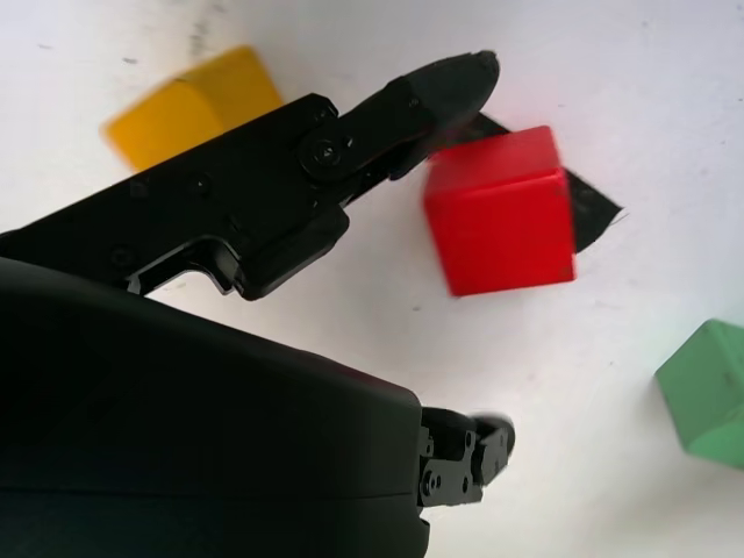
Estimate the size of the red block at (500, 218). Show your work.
True span ≈ 6.2 cm
Edge pixels: (484, 139), (514, 287)
Span in pixels = √((514 − 484)² + (287 − 139)²) = 151 px
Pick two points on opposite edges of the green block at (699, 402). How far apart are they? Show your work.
True span ≈ 6.2 cm
Edge pixels: (699, 327), (699, 456)
Span in pixels = 456 − 327 = 129 px
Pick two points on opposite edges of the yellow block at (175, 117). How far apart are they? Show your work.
True span ≈ 6.4 cm
Edge pixels: (116, 147), (266, 72)
Span in pixels = √((266 − 116)² + (147 − 72)²) = 168 px
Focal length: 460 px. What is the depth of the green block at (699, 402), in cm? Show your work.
Depth = focal length × true span / span in pixels = 460 × 6.2 / 129 = 22.1 cm
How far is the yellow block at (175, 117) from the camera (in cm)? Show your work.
Depth = focal length × true span / span in pixels = 460 × 6.4 / 168 = 17.5 cm
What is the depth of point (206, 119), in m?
0.153
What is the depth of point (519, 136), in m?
0.179
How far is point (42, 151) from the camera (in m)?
0.236
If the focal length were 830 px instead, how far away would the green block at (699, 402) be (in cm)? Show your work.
Depth = focal length × true span / span in pixels = 830 × 6.2 / 129 = 39.9 cm
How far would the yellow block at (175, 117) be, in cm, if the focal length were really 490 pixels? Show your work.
Depth = focal length × true span / span in pixels = 490 × 6.4 / 168 = 18.7 cm
